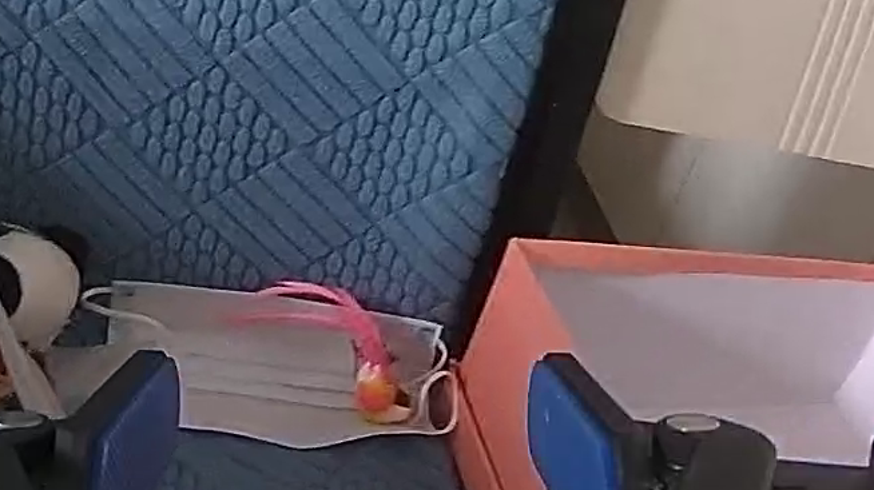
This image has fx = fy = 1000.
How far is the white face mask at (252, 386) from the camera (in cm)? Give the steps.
Real size ≈ 7.1 cm
Endpoints: (245, 434), (266, 299)
Size in pixels = √((266 - 245)² + (434 - 299)²) = 137 px
Depth = focal length × real size / size in pixels = 1000 × 7.1 / 137 = 51.8 cm
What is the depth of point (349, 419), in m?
0.50
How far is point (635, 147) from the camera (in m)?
1.35
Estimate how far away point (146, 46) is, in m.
0.45
